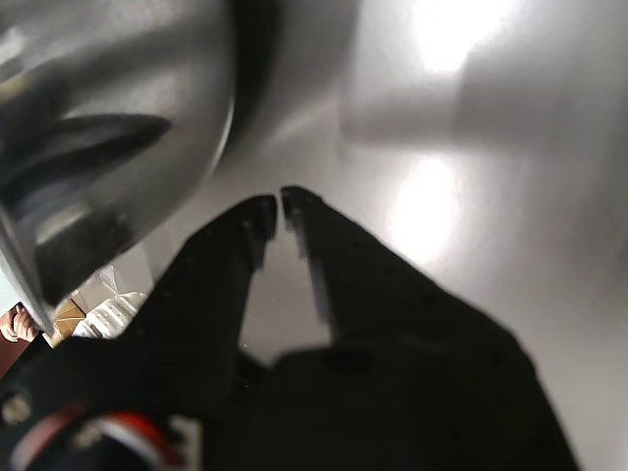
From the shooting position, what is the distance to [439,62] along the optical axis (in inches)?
3.91

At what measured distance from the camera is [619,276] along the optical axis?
3.80 inches

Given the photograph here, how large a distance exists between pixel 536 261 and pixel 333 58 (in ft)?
0.290

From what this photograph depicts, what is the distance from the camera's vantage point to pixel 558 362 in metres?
0.129

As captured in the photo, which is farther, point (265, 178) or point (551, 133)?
point (265, 178)

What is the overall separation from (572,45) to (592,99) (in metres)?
0.014

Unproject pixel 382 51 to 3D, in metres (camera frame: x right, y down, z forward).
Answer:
(0.022, -0.052, 0.107)

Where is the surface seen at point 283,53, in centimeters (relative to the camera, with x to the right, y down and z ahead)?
(-0.7, -6.0, 12.8)

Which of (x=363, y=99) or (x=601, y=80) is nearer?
(x=601, y=80)

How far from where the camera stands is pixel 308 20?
0.374 feet

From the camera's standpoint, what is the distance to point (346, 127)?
0.432 feet

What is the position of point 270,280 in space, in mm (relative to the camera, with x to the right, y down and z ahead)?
(-17, 21, 215)

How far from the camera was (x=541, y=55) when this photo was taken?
0.080m

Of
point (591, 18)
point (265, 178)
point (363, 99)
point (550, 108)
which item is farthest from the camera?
point (265, 178)

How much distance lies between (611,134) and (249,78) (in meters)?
0.120

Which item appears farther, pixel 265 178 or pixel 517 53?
pixel 265 178

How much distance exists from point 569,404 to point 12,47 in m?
0.218

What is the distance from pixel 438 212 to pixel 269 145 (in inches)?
2.68

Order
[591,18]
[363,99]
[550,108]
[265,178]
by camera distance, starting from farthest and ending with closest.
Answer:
[265,178], [363,99], [550,108], [591,18]

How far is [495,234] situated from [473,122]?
37 millimetres

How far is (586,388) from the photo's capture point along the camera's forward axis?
0.412 feet

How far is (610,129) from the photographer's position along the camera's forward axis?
7.8 cm

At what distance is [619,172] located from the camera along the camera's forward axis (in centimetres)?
8.2
